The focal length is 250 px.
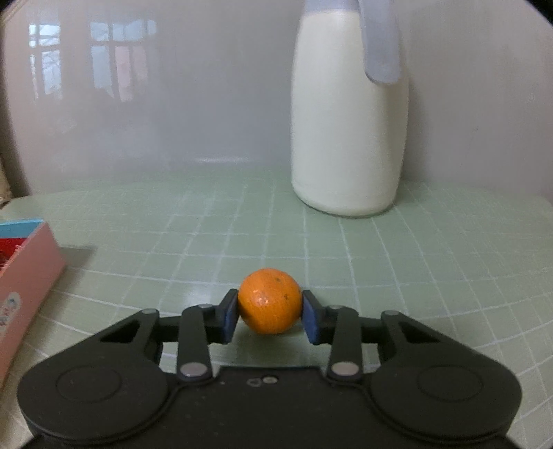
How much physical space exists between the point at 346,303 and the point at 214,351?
0.095 metres

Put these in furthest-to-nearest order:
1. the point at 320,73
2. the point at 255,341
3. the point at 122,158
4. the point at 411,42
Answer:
the point at 122,158, the point at 411,42, the point at 320,73, the point at 255,341

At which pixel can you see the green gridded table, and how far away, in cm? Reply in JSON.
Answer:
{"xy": [432, 276], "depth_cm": 18.3}

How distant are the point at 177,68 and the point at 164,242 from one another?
25.2 cm

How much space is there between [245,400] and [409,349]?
0.047 metres

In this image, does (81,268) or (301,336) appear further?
(81,268)

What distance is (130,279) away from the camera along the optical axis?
0.198 meters

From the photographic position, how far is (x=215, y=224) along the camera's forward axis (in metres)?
0.261

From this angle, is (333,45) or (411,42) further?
(411,42)

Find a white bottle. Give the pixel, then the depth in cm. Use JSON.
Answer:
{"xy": [346, 138], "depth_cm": 21.2}

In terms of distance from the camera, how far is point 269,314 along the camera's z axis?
117mm

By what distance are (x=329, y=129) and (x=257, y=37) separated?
183mm

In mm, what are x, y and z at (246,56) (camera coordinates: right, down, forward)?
(-32, -236, 278)

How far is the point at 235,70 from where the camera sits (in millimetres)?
291

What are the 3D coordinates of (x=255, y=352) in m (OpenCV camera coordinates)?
(-0.009, 0.071, 0.144)

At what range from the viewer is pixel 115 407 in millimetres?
38

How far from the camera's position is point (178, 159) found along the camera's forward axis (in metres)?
0.373

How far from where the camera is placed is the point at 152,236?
0.248m

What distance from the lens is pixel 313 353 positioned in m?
0.142
